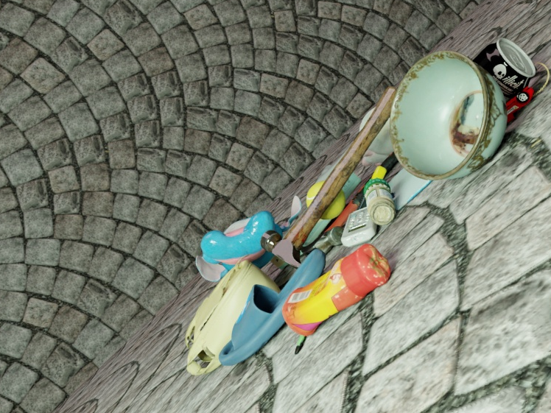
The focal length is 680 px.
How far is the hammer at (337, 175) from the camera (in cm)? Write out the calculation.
Opposite edges: (390, 87), (283, 261)
Physical span parallel to the image plane: about 32.2 cm
Apparent span = sqrt((390 - 283)^2 + (261 - 87)^2) = 204 px
Distance = focal length * physical span / apparent span = 680 * 32.2 / 204 = 107.3 cm
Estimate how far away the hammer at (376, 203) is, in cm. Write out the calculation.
Opposite edges: (394, 153), (301, 255)
Physical span parallel to the image plane: about 24.9 cm
Apparent span = sqrt((394 - 301)^2 + (255 - 153)^2) = 138 px
Distance = focal length * physical span / apparent span = 680 * 24.9 / 138 = 122.7 cm
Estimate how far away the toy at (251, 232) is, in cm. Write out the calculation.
Opposite edges: (196, 257), (296, 215)
Physical span parallel to the image plane: about 19.3 cm
Apparent span = sqrt((296 - 196)^2 + (257 - 215)^2) = 108 px
Distance = focal length * physical span / apparent span = 680 * 19.3 / 108 = 121.5 cm
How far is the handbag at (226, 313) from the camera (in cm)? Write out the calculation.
Opposite edges: (263, 271), (186, 369)
Physical span parallel to the image plane: about 20.2 cm
Apparent span = sqrt((263 - 186)^2 + (369 - 271)^2) = 125 px
Distance = focal length * physical span / apparent span = 680 * 20.2 / 125 = 109.9 cm
